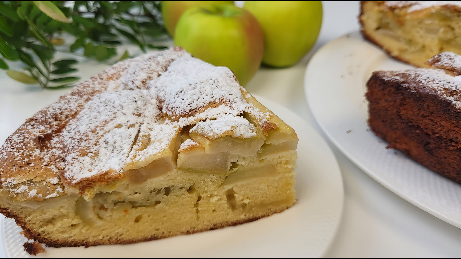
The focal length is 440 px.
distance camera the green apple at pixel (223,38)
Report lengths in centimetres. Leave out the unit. 34
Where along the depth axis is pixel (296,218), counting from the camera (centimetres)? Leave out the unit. 25
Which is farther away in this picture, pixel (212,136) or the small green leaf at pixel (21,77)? small green leaf at pixel (21,77)
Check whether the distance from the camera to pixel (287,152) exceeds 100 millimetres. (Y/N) Y
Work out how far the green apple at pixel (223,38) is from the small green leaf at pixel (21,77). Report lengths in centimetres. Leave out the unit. 17
